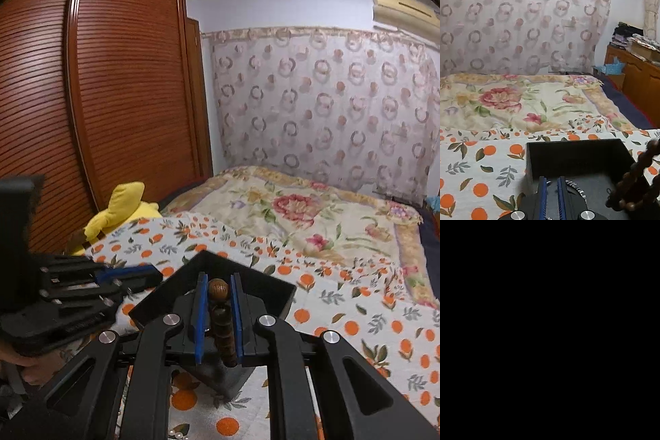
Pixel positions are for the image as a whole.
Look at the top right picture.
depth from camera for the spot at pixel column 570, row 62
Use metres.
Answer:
2.103 meters
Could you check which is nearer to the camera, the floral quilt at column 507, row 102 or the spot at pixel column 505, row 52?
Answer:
the floral quilt at column 507, row 102
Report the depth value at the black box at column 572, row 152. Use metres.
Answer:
0.212 meters
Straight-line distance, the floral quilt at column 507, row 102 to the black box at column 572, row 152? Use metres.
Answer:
0.821 meters
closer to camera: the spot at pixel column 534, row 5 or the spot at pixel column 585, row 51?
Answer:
the spot at pixel column 534, row 5
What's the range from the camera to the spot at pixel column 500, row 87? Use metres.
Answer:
1.145 meters
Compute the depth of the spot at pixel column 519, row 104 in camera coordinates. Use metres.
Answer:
0.965 meters
